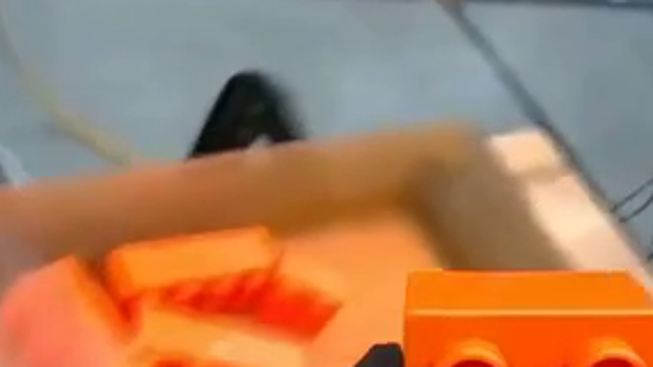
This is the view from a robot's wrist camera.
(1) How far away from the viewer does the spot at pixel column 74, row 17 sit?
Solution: Maybe 1.65 metres.
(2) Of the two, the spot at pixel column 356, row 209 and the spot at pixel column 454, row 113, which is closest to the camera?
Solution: The spot at pixel column 356, row 209 is nearer.
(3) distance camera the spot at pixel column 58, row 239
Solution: I'd say 0.26 metres.
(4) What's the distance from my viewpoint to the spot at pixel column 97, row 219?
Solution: It's roughly 0.27 metres from the lens.
